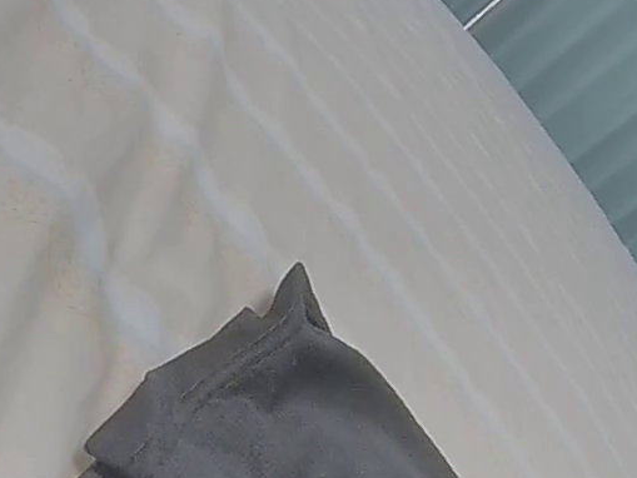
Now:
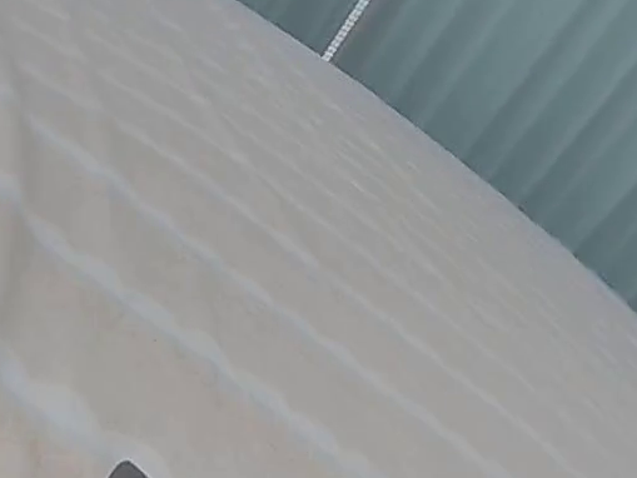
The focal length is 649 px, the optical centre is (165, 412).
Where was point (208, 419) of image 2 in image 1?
[345, 272]
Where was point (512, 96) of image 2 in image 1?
[632, 119]
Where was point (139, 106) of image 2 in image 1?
[310, 13]
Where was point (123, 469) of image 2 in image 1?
[298, 268]
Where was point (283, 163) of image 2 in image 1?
[421, 104]
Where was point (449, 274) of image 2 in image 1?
[541, 250]
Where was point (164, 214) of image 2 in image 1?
[326, 106]
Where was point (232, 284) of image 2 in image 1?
[372, 181]
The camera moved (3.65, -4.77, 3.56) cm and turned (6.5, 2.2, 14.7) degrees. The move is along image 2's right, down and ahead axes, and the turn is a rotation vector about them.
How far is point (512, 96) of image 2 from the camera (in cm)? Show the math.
In image 1: (632, 119)
Lens distortion: too large to triangulate
Depth by eye ≈ 131.1 cm
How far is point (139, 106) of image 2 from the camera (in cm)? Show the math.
In image 1: (310, 13)
Lens distortion: too large to triangulate
Depth by eye ≈ 42.4 cm
